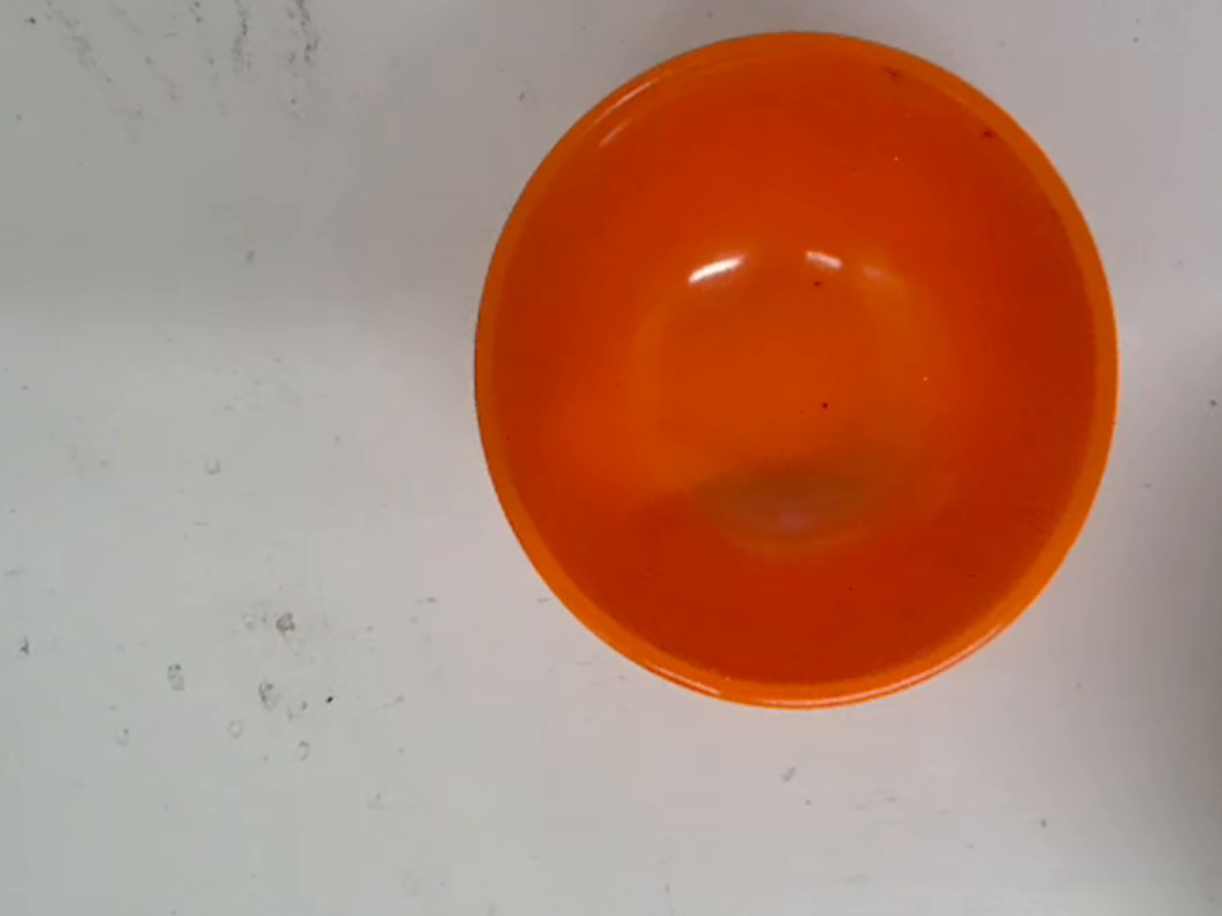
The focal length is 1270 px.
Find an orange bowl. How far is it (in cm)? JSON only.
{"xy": [796, 368], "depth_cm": 26.6}
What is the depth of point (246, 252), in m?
0.29
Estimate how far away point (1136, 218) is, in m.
0.27
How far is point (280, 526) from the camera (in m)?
0.29
